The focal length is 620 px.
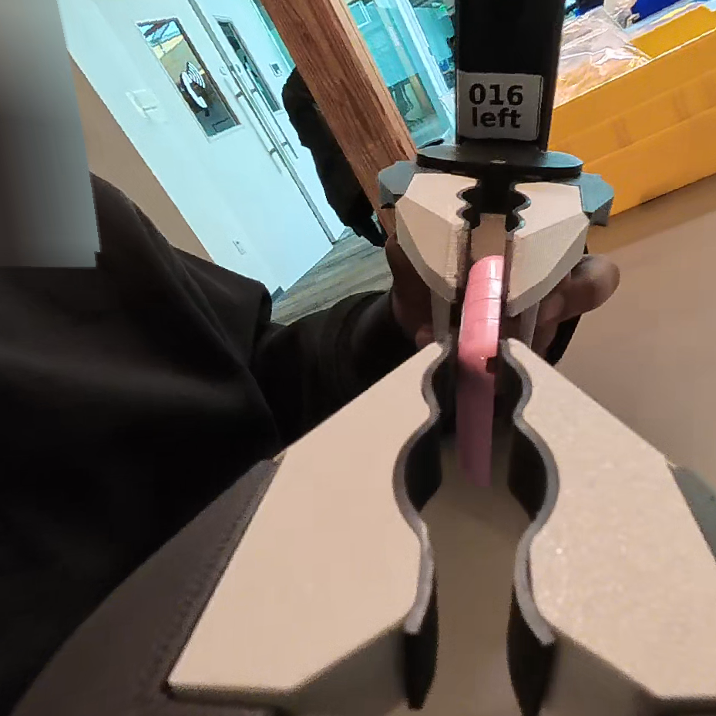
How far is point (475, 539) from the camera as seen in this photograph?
256mm

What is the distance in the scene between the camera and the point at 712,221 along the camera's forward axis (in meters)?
0.398

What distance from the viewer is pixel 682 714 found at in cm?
5.5

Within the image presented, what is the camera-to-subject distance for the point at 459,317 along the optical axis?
20.5 cm

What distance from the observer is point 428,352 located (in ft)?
0.405

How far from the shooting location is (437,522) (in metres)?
0.282

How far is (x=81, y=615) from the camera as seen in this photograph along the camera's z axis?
9.38 inches

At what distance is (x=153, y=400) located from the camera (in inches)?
12.05
